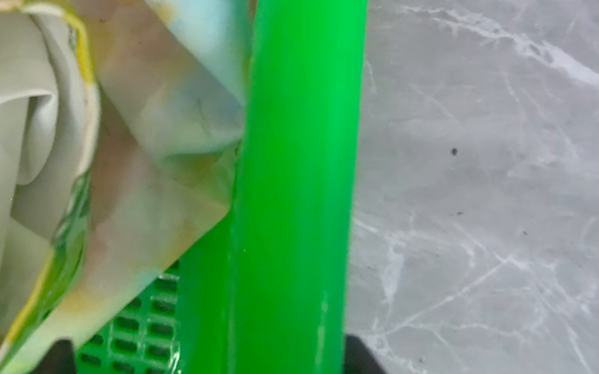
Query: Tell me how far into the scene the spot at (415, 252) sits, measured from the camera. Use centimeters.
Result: 17.4
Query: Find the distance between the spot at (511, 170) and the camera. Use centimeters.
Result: 17.2
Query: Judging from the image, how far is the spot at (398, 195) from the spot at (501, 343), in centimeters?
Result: 4.7
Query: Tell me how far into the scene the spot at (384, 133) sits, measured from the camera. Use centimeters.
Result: 17.4
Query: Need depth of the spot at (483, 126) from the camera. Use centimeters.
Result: 17.2
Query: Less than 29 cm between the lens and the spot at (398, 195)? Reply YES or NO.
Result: YES.
